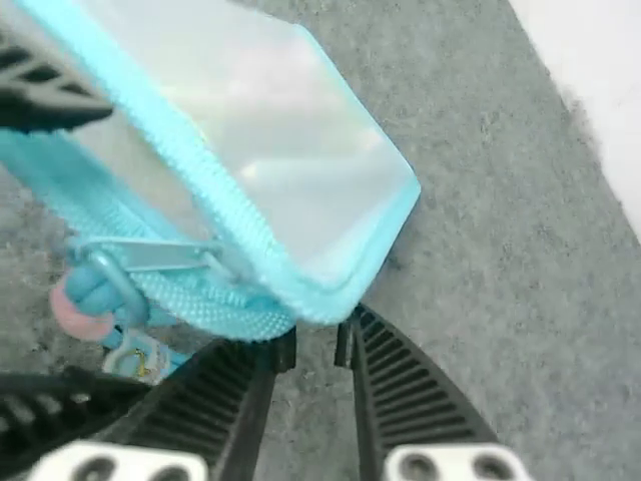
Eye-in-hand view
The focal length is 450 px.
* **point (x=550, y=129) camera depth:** 36.2 cm
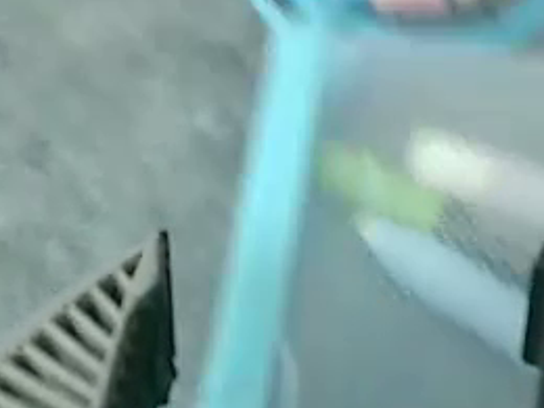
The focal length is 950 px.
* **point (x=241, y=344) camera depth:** 15.9 cm
